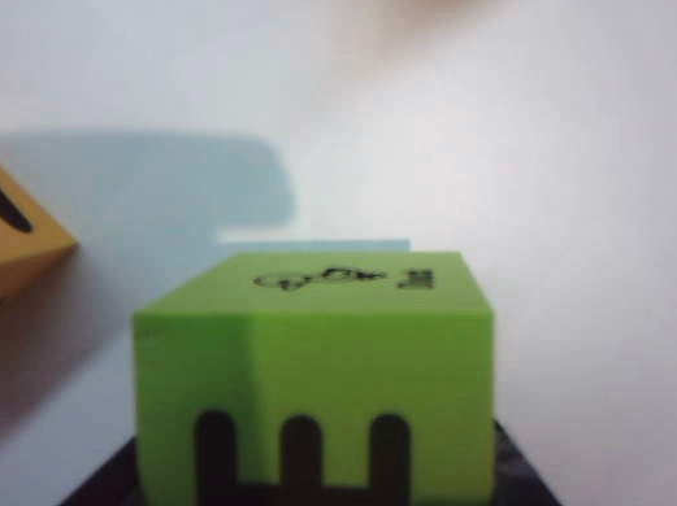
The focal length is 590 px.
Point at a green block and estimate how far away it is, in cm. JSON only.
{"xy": [342, 340], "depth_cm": 8.2}
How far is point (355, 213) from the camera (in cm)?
16.2
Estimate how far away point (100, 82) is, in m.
0.16
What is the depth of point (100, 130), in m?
0.16
